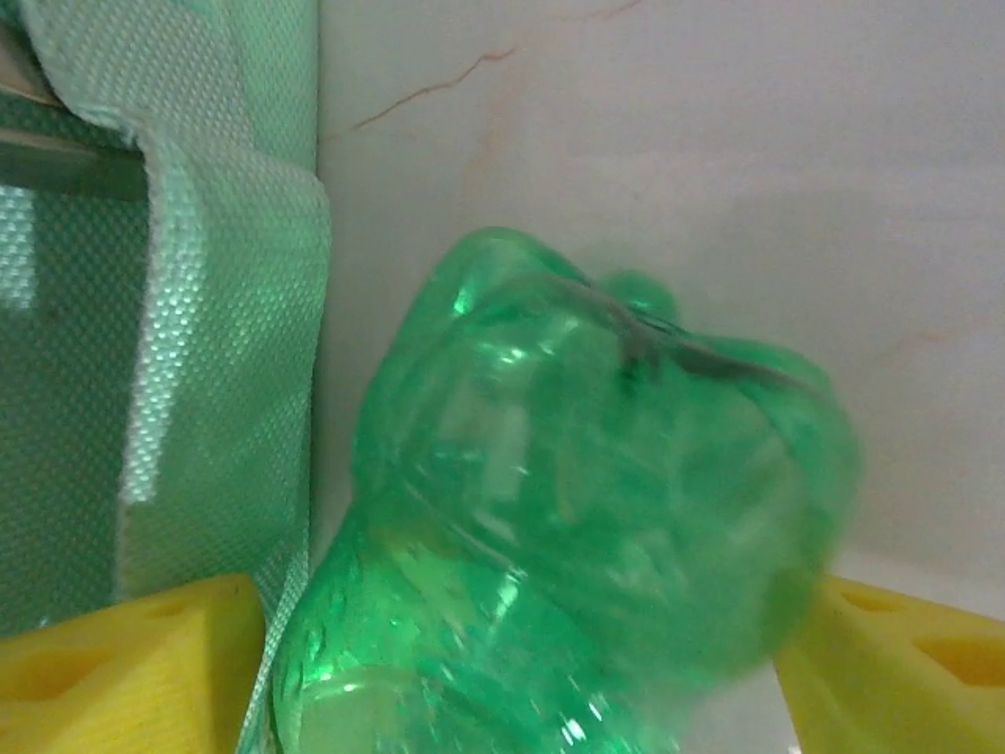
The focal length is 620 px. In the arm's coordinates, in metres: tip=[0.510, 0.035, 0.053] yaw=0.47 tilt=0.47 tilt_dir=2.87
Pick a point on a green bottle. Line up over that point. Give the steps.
Green bottle: pixel (599, 514)
Going straight down, the gripper lands at: (513, 605)
Gap right in the picture: about 0.013 m
Gap up in the picture: about 0.016 m
Picture right, in the arm's axes = (cos(yaw), sin(yaw)) = (cos(0.47), sin(0.47)) = (0.892, 0.453)
Picture up, in the arm's axes = (-sin(yaw), cos(yaw)) = (-0.453, 0.892)
Move = gap right * picture right + gap up * picture up = 0.013 * (0.892, 0.453) + 0.016 * (-0.453, 0.892) = (0.004, 0.020) m
Target = tip + move = (0.510, 0.035) + (0.004, 0.020) = (0.514, 0.055) m
Distance to move = sqrt(0.004^2 + 0.020^2) = 0.02040 m
Already lined up (within 0.02 m)? 0.02040 >= 0.02, so no
